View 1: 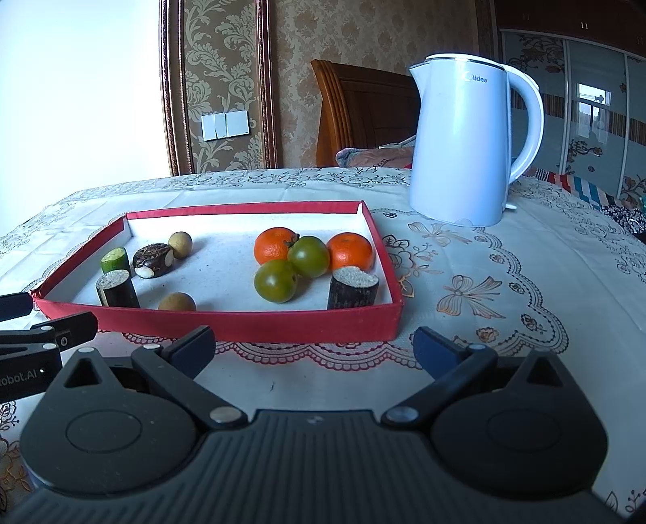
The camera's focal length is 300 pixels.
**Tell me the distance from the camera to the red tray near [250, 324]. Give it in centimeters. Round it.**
About 19 cm.

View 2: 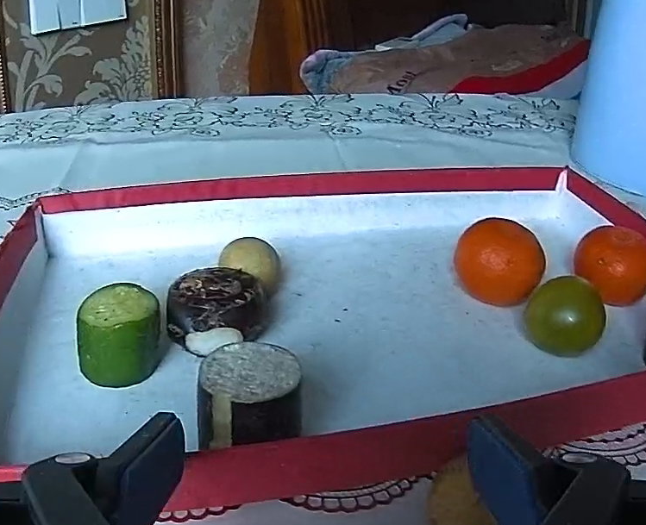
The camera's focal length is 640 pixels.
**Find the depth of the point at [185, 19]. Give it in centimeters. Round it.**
About 113 cm.

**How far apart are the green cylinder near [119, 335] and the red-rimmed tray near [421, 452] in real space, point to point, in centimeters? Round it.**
About 11 cm.

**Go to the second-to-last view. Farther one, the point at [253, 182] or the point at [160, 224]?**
The point at [253, 182].

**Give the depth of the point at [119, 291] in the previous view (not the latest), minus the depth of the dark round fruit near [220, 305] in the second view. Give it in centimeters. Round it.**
-5 cm.

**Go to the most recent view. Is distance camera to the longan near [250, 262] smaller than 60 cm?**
Yes.

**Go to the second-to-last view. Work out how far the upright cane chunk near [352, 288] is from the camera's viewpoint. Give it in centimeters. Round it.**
About 20 cm.

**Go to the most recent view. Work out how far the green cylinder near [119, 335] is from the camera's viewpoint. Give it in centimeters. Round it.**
About 23 cm.

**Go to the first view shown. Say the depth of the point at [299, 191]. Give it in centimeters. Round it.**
About 49 cm.

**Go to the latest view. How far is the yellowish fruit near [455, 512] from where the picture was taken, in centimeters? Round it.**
About 17 cm.

